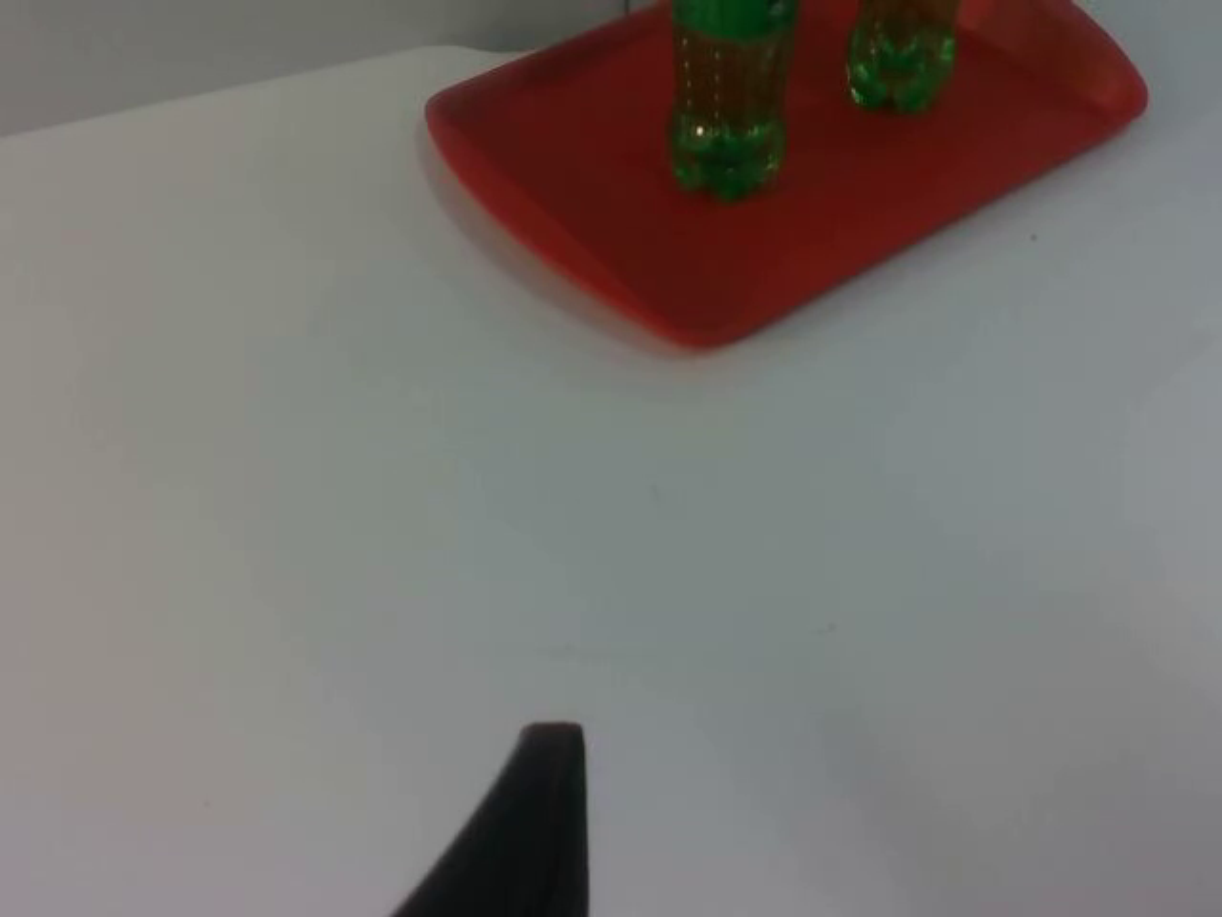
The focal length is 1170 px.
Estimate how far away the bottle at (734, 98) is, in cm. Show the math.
True size ≈ 5.5 cm
Edges: (675, 97), (782, 100)
Size in pixels = √((782 - 675)² + (100 - 97)²) = 107 px
Depth = focal length × true size / size in pixels = 1170 × 5.5 / 107 = 60.1 cm
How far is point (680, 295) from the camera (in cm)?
58.0
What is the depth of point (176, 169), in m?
0.660
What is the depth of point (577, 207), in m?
0.628
